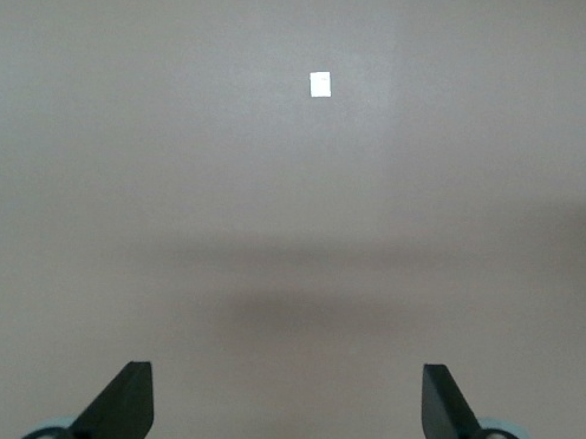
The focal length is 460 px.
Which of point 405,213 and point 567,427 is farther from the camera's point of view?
point 567,427

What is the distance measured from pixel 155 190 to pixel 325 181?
0.710 feet

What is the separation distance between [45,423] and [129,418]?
2.059 ft

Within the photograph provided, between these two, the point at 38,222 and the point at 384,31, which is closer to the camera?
the point at 384,31

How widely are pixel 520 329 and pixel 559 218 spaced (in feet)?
0.511

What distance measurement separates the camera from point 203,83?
0.565m

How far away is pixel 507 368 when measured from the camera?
1.993 feet

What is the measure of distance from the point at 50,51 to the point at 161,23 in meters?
0.142

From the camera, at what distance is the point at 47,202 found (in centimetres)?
59.9

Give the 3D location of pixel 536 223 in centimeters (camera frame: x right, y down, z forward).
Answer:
(31.5, 0.5, 57.4)

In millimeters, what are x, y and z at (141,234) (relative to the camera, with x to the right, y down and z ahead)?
(-194, 18, 601)

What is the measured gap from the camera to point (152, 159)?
0.584 m

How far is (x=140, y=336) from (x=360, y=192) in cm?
34.8

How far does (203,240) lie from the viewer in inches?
23.54

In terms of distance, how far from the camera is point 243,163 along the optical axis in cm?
57.9

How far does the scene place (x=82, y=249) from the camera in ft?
1.994

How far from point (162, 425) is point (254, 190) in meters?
0.348

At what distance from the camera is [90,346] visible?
629 millimetres

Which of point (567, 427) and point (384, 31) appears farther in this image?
point (567, 427)

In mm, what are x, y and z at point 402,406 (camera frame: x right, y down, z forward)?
(149, 254, 624)

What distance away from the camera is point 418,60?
0.547 metres
